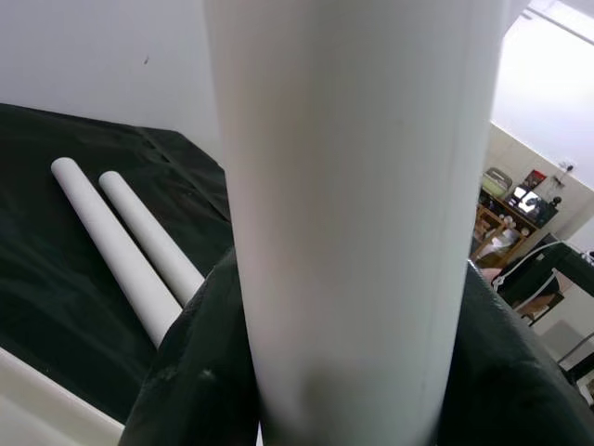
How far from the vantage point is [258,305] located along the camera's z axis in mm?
57

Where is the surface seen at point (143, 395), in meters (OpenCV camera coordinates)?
(-0.023, 0.027, 0.057)

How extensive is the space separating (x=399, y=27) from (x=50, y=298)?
13.43 inches

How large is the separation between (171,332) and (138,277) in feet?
1.018

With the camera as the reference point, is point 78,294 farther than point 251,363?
Yes

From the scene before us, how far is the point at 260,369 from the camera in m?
0.061

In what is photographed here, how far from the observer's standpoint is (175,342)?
0.060m

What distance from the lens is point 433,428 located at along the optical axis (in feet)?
0.198

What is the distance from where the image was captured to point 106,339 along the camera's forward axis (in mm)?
297

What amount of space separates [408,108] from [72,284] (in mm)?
350

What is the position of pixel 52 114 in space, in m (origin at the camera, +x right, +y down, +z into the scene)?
(-0.322, -0.138, 0.496)

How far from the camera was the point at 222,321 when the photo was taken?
0.200 feet

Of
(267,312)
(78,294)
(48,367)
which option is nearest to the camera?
(267,312)

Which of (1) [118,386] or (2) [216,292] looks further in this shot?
(1) [118,386]

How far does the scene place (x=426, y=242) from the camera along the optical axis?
2.44 inches

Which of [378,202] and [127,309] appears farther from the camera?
[127,309]

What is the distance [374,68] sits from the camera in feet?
0.167

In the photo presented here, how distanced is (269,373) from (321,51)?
0.049 meters

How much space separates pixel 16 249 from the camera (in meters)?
0.323

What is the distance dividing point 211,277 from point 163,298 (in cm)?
28.9

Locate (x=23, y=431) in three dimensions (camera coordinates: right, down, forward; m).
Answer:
(-0.160, 0.124, 0.220)

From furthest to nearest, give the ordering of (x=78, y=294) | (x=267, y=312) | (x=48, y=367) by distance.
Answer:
1. (x=78, y=294)
2. (x=48, y=367)
3. (x=267, y=312)

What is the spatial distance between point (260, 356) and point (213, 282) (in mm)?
18
